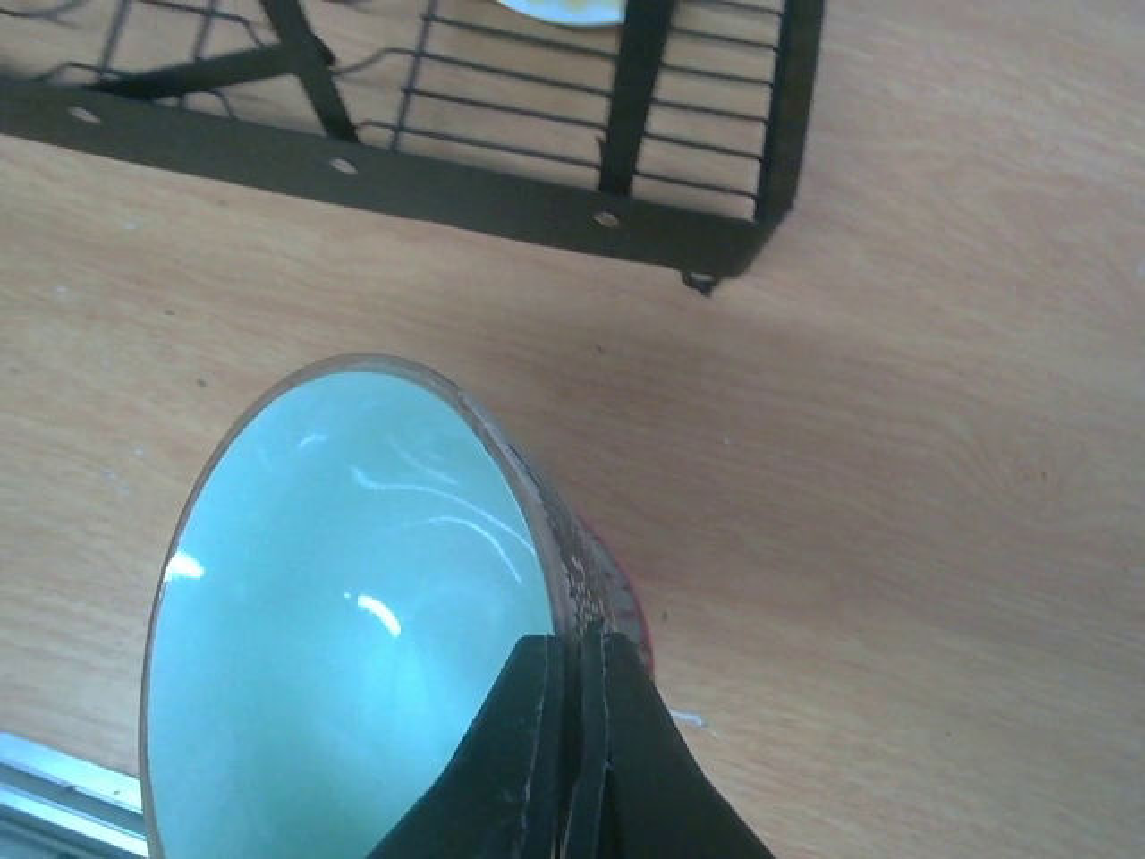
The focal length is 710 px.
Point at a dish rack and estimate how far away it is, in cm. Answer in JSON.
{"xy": [702, 93], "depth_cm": 31.7}
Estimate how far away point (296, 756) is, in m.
0.154
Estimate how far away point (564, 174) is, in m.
0.308
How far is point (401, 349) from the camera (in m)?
0.293
